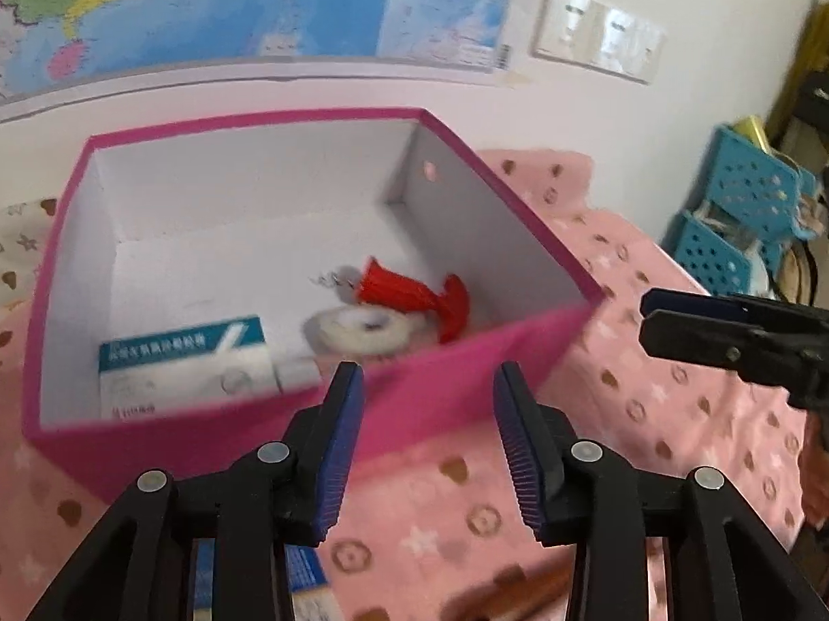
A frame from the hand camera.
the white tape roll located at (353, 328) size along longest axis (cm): 6.3
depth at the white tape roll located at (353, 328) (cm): 26.2
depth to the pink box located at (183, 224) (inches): 12.7
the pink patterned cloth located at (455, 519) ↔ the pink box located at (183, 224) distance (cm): 31.4
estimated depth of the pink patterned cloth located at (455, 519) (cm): 20.9
